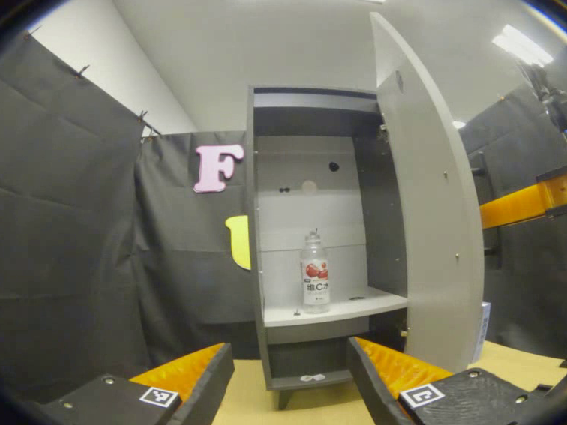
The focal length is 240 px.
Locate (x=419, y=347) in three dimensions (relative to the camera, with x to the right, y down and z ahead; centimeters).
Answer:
(28.2, 31.9, 36.5)

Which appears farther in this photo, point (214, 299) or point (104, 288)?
point (214, 299)

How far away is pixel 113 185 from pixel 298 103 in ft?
3.290

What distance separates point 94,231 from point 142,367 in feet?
2.442

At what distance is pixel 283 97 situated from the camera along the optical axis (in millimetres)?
591

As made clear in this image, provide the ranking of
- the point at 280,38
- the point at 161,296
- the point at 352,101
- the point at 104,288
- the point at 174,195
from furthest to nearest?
the point at 280,38 > the point at 174,195 > the point at 161,296 > the point at 104,288 > the point at 352,101

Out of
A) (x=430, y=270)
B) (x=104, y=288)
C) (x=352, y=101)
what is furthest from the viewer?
(x=104, y=288)

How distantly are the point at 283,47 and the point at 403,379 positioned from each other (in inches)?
110.91

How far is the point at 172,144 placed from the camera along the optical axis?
136.1cm

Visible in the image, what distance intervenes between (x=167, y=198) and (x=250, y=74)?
7.151 ft

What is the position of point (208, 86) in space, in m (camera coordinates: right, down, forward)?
(-0.972, -1.830, 2.569)

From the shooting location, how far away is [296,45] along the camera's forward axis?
76.51 inches

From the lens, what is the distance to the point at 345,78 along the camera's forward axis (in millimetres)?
2463

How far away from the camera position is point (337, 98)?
60.3 cm

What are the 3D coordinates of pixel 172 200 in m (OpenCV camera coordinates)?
(-0.599, -0.076, 1.199)

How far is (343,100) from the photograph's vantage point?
0.603 metres

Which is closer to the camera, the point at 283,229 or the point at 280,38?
the point at 283,229

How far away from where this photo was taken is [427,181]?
389 millimetres

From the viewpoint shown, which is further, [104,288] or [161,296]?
[161,296]

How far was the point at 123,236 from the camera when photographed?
3.248 ft

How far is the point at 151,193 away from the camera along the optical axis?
117.3cm

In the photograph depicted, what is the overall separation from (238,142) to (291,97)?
940 millimetres

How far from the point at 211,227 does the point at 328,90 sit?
0.913m
